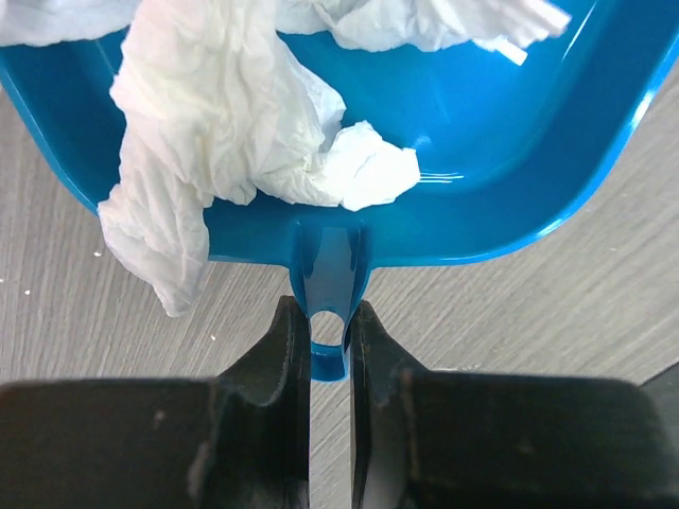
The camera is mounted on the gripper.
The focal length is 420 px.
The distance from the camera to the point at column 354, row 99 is 0.12 metres.
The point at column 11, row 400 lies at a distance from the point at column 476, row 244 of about 0.09 metres.
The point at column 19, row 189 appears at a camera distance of 0.19 metres.
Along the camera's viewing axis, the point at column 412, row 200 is 0.12 metres out.
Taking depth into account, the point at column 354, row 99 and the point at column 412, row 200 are 0.03 metres apart.
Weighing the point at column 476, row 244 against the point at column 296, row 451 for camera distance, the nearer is the point at column 296, row 451.
